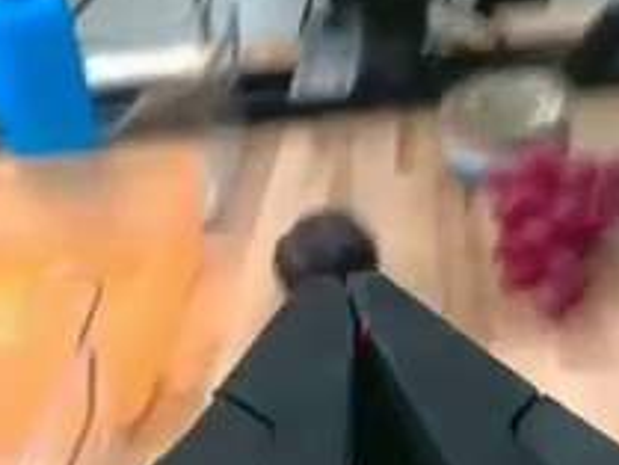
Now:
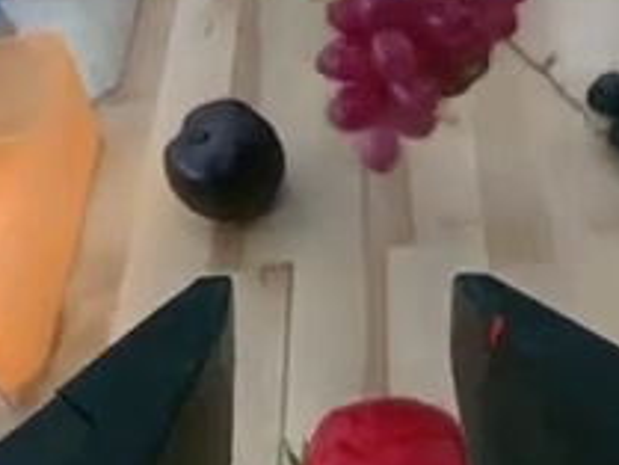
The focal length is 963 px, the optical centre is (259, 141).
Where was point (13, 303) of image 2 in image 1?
[131, 345]
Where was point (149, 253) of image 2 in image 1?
[245, 339]
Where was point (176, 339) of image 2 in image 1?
on the gripper
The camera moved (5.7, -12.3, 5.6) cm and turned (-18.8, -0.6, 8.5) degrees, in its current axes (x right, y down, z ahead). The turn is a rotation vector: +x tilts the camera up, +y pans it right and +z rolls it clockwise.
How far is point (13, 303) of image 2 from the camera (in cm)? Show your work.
Match in image 1: (131, 345)
Lens distortion: small
Without the rotation = (131, 345) rotated by (18.8, 0.6, -8.5) degrees = (151, 42)
Shift in y = 42 - 303 = -261 px
Pixels from centre = 42 - 141 = -99 px
Depth = (focal length × move down - pixels from centre × move ahead) / shift = (963 × (-12.3) - (-99) × 5.6) / (-261) = (-11844.9 - (-554.4)) / (-261) = -11290.5 / (-261) = 43.3 cm
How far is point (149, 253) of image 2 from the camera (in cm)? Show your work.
Match in image 1: (245, 339)
Lens distortion: small
Without the rotation = (245, 339) rotated by (18.8, 0.6, -8.5) degrees = (261, 20)
Shift in y = 20 - 253 = -233 px
Pixels from centre = 20 - 141 = -121 px
Depth = (focal length × move down - pixels from centre × move ahead) / shift = (963 × (-12.3) - (-121) × 5.6) / (-233) = (-11844.9 - (-677.6)) / (-233) = -11167.3 / (-233) = 47.9 cm
